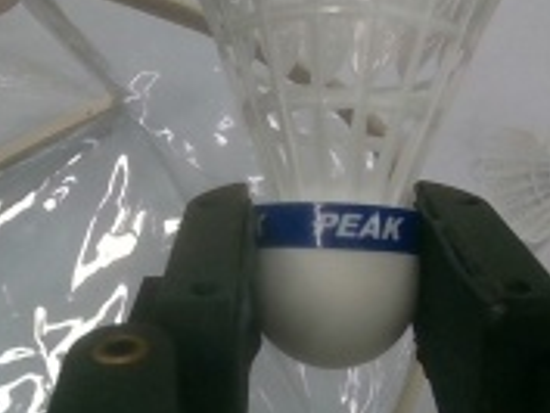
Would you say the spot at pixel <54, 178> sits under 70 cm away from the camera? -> yes
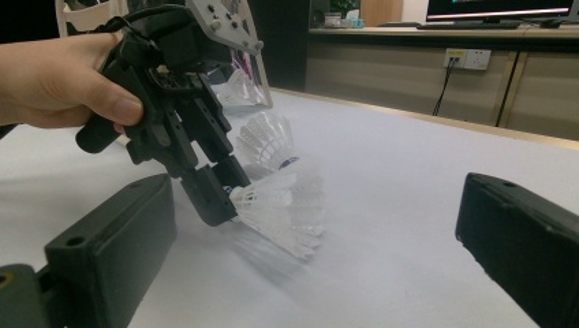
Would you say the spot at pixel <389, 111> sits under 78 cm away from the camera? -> yes
